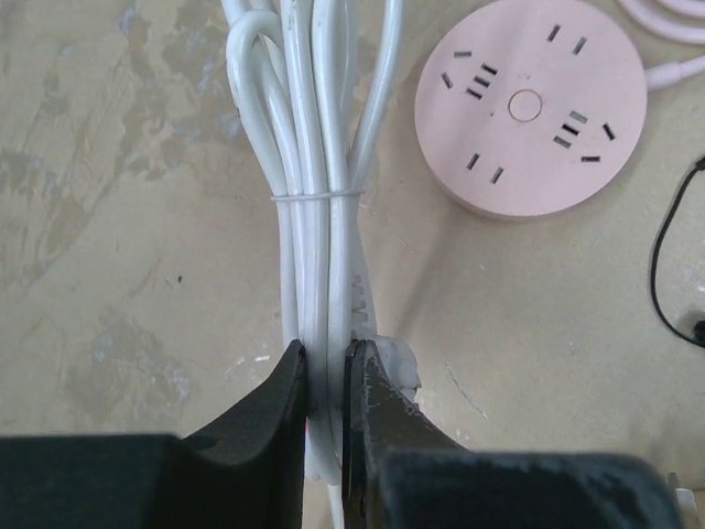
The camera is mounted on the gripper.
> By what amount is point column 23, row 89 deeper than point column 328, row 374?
7.4 inches
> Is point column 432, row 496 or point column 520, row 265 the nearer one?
point column 432, row 496
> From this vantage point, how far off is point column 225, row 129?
11.1 inches
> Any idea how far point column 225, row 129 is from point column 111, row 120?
3.2 inches
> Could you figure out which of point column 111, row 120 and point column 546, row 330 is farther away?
point column 111, row 120
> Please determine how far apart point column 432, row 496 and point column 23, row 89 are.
15.3 inches
